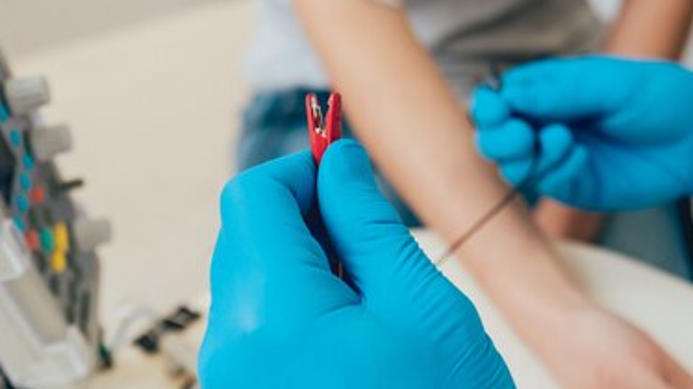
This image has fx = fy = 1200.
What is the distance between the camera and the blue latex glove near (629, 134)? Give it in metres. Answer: 0.622 m
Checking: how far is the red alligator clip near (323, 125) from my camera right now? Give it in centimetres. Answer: 41.5 cm
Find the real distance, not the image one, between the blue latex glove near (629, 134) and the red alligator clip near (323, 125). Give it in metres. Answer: 0.260 m
